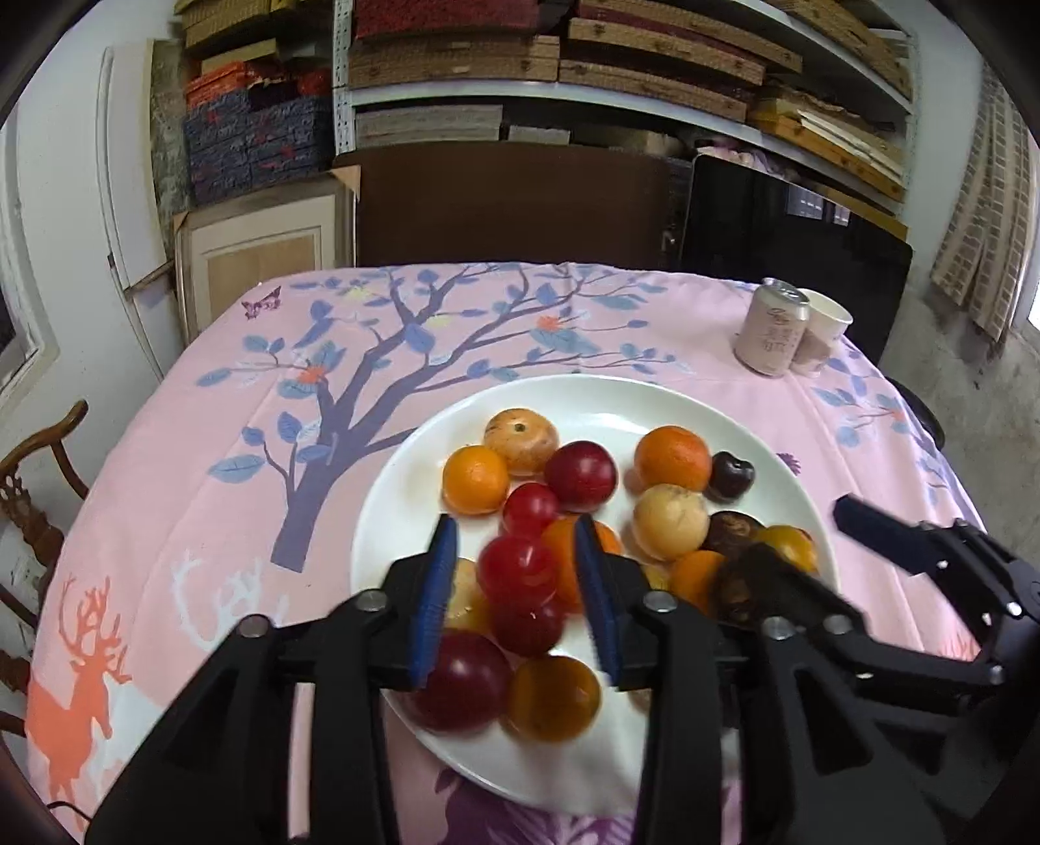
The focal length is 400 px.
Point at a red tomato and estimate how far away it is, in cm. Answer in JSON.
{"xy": [514, 567], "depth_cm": 15.0}
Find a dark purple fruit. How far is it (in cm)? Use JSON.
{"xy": [731, 473], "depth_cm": 21.7}
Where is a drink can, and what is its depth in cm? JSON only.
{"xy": [778, 315], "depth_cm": 31.2}
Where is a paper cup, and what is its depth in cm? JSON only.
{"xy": [829, 318], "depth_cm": 30.6}
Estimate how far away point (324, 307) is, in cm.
39.4
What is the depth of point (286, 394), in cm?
29.3
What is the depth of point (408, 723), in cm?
11.2
